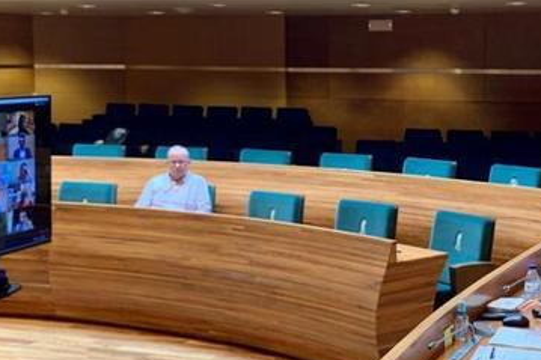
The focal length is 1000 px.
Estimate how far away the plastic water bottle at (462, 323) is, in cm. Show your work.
Edge pixels: (462, 302), (462, 340)
Physical size: about 14.9 cm
Size in pixels = 340 - 302 = 38 px
Distance from the camera = focal length * physical size / size in pixels = 1000 * 14.9 / 38 = 392.1 cm
